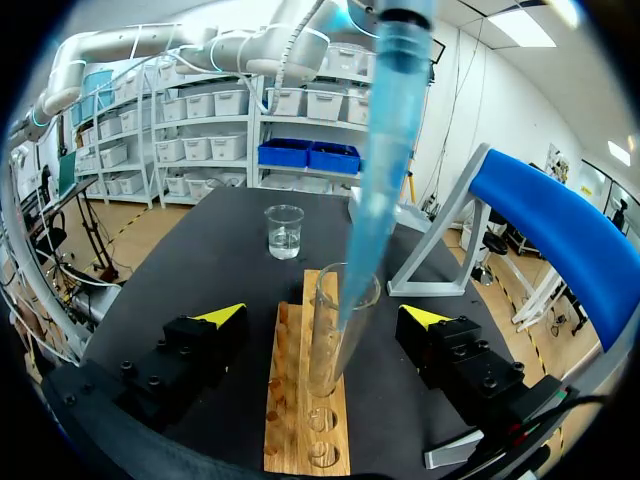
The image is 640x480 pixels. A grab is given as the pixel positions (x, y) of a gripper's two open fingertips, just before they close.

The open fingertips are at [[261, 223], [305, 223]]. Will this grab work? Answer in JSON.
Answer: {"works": true}

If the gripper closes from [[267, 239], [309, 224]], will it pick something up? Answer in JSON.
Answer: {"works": true}

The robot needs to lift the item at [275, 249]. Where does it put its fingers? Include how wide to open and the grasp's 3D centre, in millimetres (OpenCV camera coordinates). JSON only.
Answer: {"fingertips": [[259, 227], [308, 228]], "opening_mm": 88, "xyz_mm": [-72, -11, 374]}

